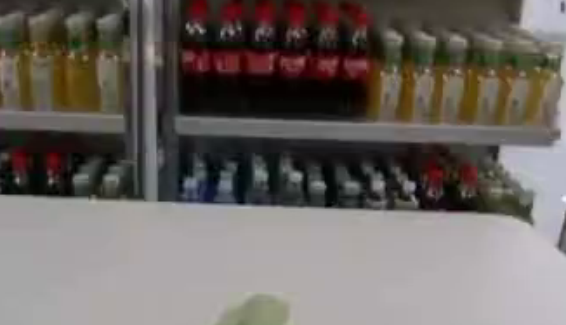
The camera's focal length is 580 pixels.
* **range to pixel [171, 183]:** 131 centimeters.
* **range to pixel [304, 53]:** 131 centimeters.
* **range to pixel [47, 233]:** 52 centimeters.
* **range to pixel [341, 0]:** 156 centimeters.
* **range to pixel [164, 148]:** 128 centimeters.
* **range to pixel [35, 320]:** 38 centimeters.
